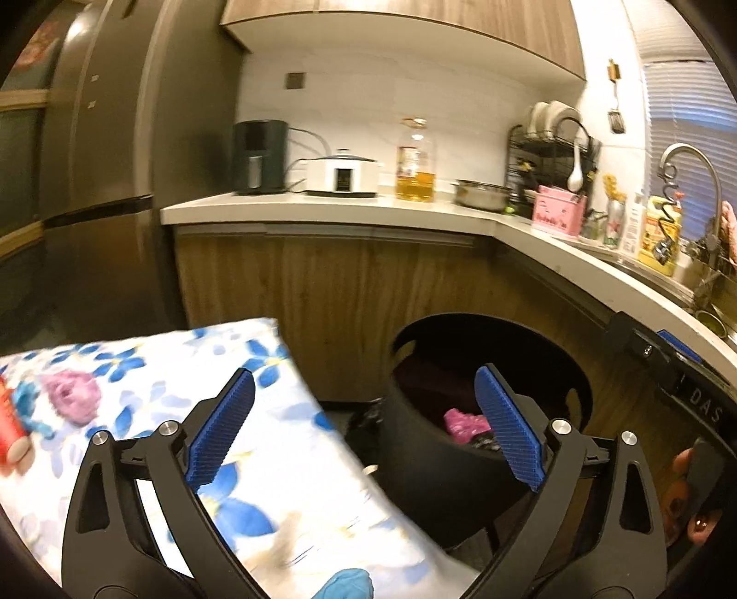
Prompt: By how much does the camera's distance to the spot at pixel x=270, y=181 exceed its distance to the spot at pixel x=207, y=256? In meters, please.
Response: 0.208

Prompt: By how much does the camera's distance to the spot at pixel x=326, y=122 exceed its distance to the spot at pixel x=235, y=218? In meters, please.
Response: 0.384

Prompt: By how much does the camera's distance to the spot at pixel x=458, y=102 exceed its distance to the spot at pixel x=200, y=184? In meters, please.
Response: 0.192

